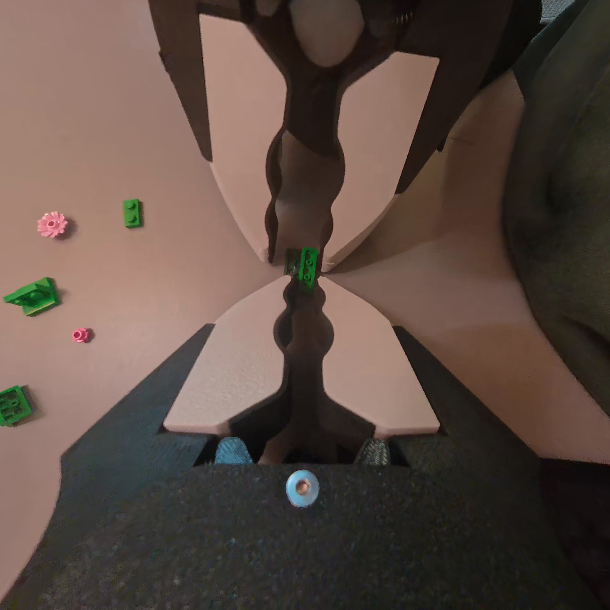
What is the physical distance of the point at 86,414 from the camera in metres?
0.139

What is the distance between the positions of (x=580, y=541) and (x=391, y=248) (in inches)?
5.81

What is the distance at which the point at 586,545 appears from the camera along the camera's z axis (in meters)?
0.110

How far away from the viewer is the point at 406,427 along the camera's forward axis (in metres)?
0.064

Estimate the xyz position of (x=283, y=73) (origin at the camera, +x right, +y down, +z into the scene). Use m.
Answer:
(-0.006, -0.071, 0.083)

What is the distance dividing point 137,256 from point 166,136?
78 millimetres

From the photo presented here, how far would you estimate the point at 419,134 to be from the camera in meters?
0.090

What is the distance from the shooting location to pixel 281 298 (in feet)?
0.352

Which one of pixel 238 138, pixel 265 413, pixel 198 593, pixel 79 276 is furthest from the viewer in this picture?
pixel 79 276

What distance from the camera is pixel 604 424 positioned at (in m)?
0.137

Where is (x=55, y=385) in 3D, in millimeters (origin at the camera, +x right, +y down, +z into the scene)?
(-126, 41, 142)

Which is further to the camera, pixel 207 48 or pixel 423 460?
pixel 207 48

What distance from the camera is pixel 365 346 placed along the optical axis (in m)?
0.086

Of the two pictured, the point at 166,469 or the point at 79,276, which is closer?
the point at 166,469

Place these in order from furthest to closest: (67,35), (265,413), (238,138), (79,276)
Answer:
(67,35), (79,276), (238,138), (265,413)

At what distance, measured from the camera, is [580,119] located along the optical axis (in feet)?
0.398

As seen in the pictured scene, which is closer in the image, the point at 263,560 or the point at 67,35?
the point at 263,560

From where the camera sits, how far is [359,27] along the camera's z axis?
0.298 ft

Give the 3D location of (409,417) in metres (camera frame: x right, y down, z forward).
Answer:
(0.025, 0.027, 0.066)

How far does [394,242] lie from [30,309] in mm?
199

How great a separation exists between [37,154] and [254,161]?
0.522 feet

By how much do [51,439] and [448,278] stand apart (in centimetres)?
22.0

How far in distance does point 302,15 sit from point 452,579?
147 millimetres
